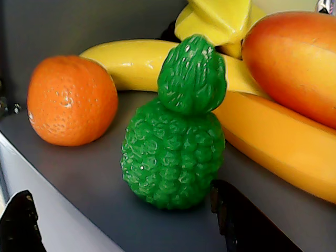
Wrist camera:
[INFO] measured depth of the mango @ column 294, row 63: 0.150 m.
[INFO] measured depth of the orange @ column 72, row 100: 0.167 m.
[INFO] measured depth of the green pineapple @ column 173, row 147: 0.119 m.
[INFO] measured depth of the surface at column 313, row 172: 0.139 m.
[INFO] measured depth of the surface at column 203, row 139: 0.122 m.
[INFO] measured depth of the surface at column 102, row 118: 0.177 m.
